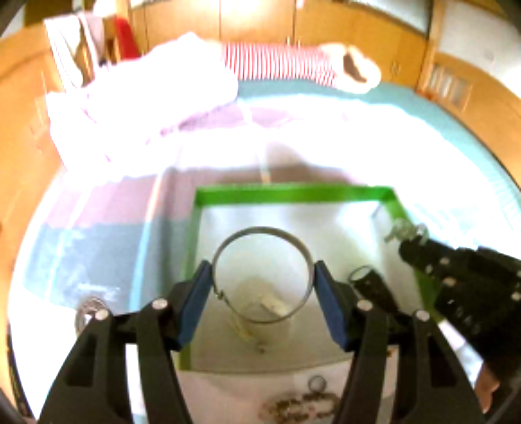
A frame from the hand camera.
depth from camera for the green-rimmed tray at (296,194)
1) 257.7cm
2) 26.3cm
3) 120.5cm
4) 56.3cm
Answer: 2) 26.3cm
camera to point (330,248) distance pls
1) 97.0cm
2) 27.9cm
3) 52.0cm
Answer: 2) 27.9cm
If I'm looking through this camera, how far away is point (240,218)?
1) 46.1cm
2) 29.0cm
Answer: 2) 29.0cm
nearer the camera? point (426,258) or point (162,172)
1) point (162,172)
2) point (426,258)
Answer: 2) point (426,258)
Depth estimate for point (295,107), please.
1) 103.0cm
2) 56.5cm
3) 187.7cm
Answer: 2) 56.5cm
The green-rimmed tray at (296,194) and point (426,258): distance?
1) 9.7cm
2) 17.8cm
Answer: 2) 17.8cm
